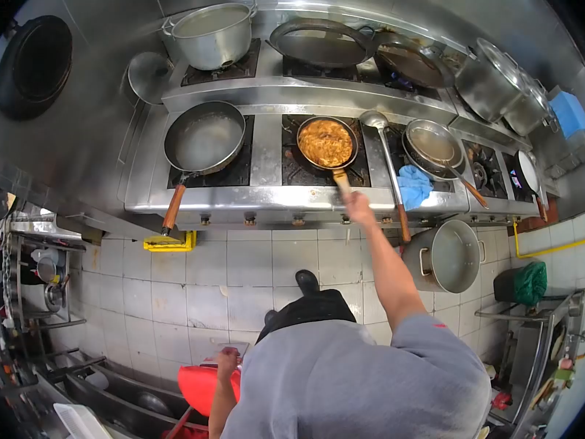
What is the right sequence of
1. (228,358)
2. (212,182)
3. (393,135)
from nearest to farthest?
1. (228,358)
2. (212,182)
3. (393,135)

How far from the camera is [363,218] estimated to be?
56.4cm

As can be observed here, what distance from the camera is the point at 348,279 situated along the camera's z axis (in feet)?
4.535

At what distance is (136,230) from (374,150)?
4.632ft

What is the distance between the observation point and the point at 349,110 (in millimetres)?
797

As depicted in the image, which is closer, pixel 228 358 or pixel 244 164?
pixel 228 358

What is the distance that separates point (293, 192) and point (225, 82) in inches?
37.22

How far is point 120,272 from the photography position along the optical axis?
125.5cm

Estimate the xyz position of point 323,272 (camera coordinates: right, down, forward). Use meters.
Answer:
(0.200, 0.343, 1.410)

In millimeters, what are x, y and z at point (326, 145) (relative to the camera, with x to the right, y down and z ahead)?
(113, -242, 708)

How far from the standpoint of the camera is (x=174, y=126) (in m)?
0.636

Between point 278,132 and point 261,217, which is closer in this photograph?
point 278,132

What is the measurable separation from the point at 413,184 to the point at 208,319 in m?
1.341

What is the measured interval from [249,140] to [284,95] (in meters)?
0.247

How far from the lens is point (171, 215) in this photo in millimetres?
505

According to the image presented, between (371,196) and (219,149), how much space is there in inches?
20.53

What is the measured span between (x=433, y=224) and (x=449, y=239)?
147 millimetres

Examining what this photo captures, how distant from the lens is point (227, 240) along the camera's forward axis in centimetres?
141.3

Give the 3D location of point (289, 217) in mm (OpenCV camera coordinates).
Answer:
(-12, -7, 823)

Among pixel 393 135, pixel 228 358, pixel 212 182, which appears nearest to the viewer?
pixel 228 358

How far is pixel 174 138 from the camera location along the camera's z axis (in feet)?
2.114

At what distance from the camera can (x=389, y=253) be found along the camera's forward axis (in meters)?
0.469
